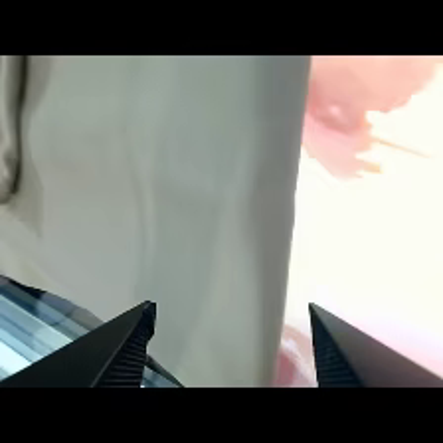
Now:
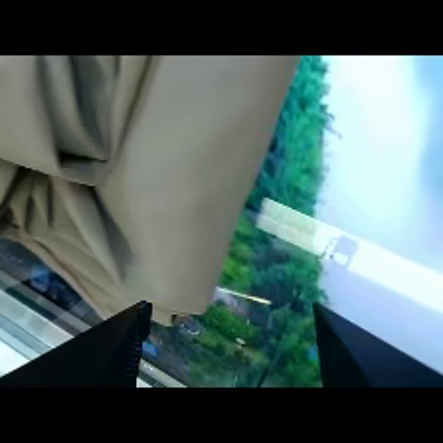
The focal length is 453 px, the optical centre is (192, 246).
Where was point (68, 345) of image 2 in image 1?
on the gripper
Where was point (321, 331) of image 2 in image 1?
on the gripper
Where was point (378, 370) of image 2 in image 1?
on the gripper
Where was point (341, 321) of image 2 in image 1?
on the gripper
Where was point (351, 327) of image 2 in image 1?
on the gripper
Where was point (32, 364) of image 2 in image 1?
on the gripper
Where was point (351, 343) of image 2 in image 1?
on the gripper
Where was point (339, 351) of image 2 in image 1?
on the gripper
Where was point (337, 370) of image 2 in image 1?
on the gripper
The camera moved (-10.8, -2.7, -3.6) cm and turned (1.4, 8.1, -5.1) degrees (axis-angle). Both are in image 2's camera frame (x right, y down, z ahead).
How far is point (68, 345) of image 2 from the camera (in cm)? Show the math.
Match in image 1: it moves with the camera, so can't triangulate
Estimated depth ≈ 12.6 cm
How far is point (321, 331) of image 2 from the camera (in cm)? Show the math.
Match in image 1: it moves with the camera, so can't triangulate
Estimated depth ≈ 15.3 cm
